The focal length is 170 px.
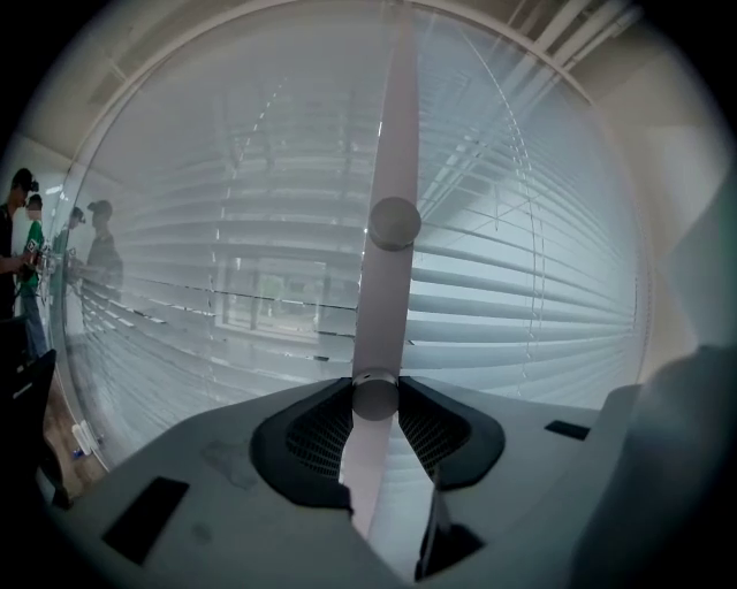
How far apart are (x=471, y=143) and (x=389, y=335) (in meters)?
0.23

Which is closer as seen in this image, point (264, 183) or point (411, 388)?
point (411, 388)

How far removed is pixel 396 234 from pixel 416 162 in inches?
2.66

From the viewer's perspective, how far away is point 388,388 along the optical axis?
0.10m

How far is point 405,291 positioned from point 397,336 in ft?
0.10

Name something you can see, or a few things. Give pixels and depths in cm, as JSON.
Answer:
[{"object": "small round knob", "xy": [375, 396], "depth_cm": 9.7}]

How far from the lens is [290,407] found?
6.7 cm

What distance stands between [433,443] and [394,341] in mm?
61

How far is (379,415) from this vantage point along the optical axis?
0.316 ft

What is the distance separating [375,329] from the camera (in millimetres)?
107

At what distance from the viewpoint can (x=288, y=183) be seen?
136 millimetres

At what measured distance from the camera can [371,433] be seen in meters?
0.11

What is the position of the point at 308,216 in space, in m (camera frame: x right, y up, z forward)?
(-0.055, 0.067, 0.139)

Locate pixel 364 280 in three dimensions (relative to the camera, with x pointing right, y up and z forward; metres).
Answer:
(-0.004, 0.008, 0.107)

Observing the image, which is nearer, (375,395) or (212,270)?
(375,395)

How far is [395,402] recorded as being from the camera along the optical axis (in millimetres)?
96

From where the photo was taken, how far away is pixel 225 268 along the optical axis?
136 mm
